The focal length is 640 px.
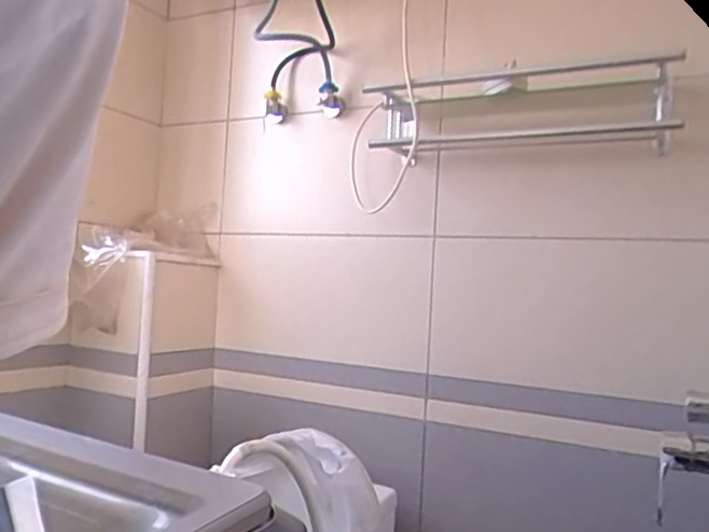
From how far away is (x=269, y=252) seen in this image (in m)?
1.599

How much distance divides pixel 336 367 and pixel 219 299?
0.355 meters

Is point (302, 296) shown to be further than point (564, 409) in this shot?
Yes

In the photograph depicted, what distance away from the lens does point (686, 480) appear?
1050 millimetres

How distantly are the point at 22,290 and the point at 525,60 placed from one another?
1136 millimetres

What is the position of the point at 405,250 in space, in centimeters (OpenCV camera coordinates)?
(11.4, -3.5, 142.3)

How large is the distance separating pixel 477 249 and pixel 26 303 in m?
1.202

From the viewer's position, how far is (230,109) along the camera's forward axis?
1677mm

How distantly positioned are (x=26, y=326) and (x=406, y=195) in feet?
4.023

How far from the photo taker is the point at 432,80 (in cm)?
140.5

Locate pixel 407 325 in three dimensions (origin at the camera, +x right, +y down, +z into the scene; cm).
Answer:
(11.8, 13.3, 141.9)

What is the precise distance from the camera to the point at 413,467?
1.399 m

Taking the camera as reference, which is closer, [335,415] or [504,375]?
[504,375]

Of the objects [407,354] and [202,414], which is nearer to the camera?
[407,354]

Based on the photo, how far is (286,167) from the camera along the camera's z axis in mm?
1581

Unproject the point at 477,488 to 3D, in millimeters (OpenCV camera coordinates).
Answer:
(264, 477, 1370)

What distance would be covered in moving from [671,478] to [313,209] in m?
0.935

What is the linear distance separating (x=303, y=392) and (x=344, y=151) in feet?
1.907

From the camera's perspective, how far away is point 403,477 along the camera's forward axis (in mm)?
1406

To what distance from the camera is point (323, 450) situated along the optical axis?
1200 millimetres

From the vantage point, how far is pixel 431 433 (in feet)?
4.500

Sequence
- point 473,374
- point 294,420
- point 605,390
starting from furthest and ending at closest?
point 294,420, point 473,374, point 605,390

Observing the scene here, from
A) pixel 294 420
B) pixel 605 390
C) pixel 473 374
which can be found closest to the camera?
pixel 605 390
